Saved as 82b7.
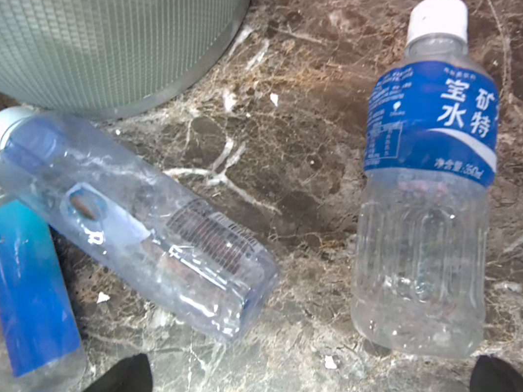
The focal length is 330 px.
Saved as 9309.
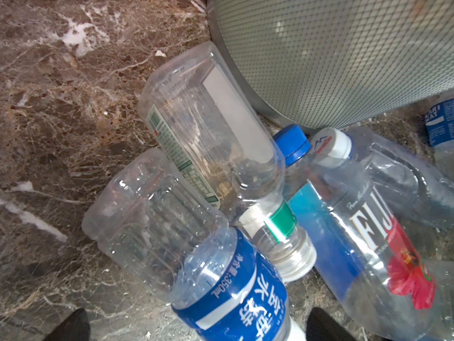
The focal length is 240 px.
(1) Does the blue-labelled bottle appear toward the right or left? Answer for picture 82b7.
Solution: right
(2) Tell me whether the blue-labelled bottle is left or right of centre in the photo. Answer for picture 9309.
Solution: left
